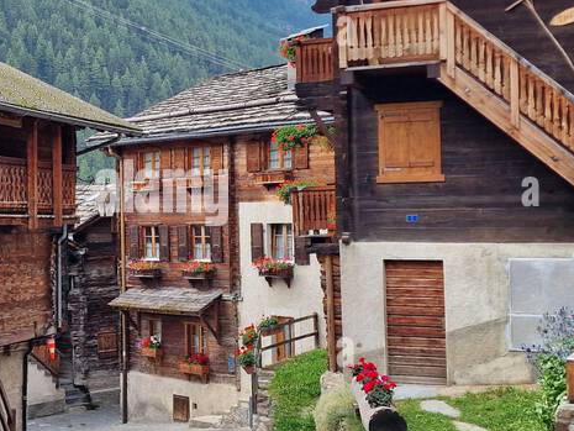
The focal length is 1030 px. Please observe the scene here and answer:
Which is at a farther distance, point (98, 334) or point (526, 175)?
point (98, 334)

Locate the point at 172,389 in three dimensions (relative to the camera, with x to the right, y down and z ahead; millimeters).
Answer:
(-4170, 6310, 37072)

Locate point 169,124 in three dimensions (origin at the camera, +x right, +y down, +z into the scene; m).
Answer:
(-4.20, -3.25, 36.74)

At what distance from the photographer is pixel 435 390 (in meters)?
17.2

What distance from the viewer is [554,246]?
17.3m

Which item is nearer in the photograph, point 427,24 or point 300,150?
point 427,24

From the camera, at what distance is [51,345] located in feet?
124

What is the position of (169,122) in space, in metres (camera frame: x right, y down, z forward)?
(-4.21, -3.30, 36.80)

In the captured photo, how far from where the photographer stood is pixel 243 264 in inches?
1387

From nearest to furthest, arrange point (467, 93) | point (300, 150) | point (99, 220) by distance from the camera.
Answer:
1. point (467, 93)
2. point (300, 150)
3. point (99, 220)

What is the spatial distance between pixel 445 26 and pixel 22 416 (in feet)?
40.6

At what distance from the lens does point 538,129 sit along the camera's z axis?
1628 centimetres

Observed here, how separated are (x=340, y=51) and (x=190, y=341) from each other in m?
21.3

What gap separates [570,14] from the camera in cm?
1775

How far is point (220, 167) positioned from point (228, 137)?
1.09m

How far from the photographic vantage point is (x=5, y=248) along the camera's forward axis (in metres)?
19.9

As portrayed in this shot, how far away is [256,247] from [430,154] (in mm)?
17337

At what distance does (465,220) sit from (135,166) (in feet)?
72.6

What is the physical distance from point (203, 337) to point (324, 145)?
27.3 ft

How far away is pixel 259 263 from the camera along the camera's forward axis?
3364cm

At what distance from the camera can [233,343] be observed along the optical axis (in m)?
35.9

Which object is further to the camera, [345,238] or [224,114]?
[224,114]

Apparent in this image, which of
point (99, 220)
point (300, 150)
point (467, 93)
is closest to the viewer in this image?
point (467, 93)
